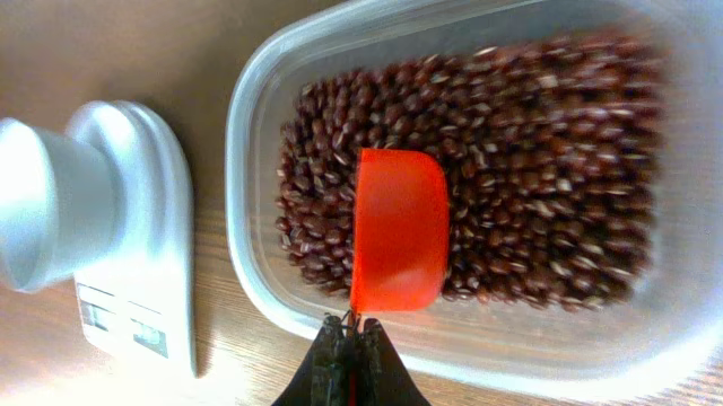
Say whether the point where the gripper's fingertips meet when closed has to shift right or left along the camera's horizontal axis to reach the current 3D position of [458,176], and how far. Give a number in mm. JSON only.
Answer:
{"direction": "right", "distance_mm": 36}

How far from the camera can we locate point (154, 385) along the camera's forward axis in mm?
325

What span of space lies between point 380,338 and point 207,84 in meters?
0.266

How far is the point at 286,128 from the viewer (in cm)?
16.5

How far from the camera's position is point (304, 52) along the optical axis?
0.461 ft

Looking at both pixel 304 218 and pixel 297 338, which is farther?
pixel 297 338

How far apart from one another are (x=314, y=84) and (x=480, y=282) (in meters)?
0.104

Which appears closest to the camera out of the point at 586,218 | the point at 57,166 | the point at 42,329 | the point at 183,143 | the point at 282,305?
the point at 586,218

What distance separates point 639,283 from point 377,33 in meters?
0.113

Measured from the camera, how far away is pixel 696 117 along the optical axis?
0.087 meters

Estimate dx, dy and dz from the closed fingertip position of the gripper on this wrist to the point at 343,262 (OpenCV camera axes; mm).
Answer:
(-6, -11, 54)

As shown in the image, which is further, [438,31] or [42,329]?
[42,329]

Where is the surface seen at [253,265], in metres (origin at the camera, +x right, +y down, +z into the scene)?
(-0.043, 0.026, 0.151)

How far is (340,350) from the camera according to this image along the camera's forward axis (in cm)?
7.5

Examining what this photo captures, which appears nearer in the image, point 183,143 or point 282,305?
point 282,305

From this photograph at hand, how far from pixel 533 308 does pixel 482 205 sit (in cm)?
3.9

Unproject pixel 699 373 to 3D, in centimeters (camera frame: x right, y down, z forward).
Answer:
(12.5, 6.3, 13.4)

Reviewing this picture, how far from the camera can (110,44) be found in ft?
1.184

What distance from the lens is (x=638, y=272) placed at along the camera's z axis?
0.103 metres

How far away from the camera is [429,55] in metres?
0.136

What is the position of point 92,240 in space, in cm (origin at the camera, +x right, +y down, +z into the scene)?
(-18.6, 2.7, 25.4)

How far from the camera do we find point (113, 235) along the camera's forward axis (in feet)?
0.877

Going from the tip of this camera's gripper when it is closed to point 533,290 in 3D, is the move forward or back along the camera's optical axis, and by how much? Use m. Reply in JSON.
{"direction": "forward", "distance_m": 0.025}

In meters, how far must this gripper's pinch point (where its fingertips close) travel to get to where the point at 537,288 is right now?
0.064

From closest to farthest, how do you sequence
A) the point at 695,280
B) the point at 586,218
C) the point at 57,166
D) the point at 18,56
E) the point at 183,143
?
the point at 695,280 → the point at 586,218 → the point at 57,166 → the point at 183,143 → the point at 18,56

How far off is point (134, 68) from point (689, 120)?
393 millimetres

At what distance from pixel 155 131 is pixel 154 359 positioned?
0.596 feet
